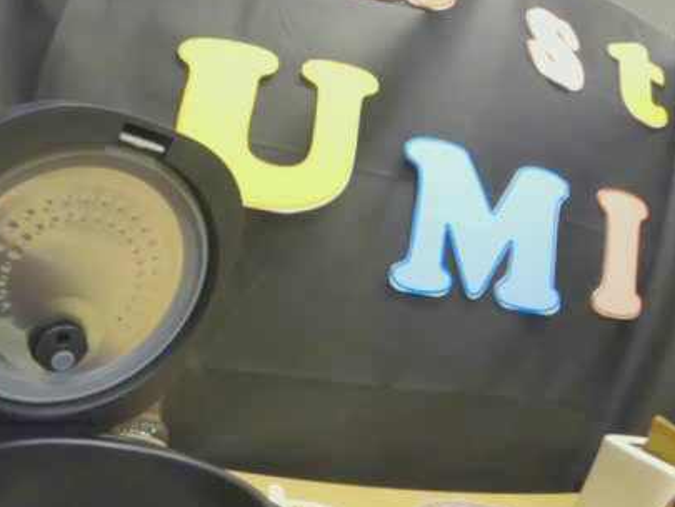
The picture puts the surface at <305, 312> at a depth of 865 mm.
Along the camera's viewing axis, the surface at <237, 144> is 856 mm out.
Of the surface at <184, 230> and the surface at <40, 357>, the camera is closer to the surface at <40, 357>.
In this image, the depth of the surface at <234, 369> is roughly 815 mm.
